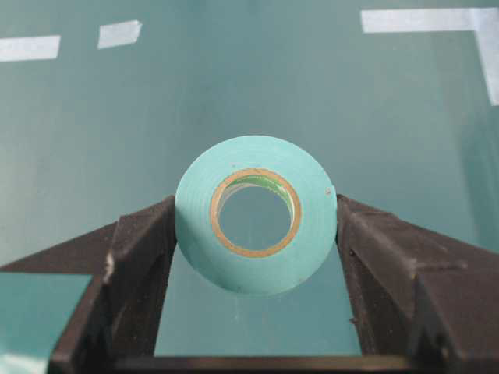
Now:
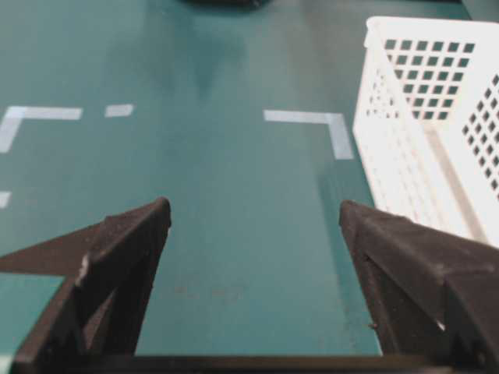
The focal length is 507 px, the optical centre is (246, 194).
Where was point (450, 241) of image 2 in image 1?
on the gripper
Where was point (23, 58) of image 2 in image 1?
out of view
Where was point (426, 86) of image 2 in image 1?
out of view
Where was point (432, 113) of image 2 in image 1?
out of view
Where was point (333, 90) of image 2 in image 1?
out of view
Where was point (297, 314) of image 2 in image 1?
out of view
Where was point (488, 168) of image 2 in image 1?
out of view
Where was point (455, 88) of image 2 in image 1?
out of view
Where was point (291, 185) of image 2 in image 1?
[417, 166]
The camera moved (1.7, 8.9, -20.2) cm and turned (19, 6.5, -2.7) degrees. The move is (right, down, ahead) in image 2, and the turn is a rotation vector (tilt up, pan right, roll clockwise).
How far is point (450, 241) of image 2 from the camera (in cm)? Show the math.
In image 1: it moves with the camera, so can't triangulate
Estimated depth ≈ 10.9 cm
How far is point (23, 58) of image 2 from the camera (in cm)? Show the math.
In image 1: out of view, so can't triangulate
Estimated depth ≈ 58.1 cm
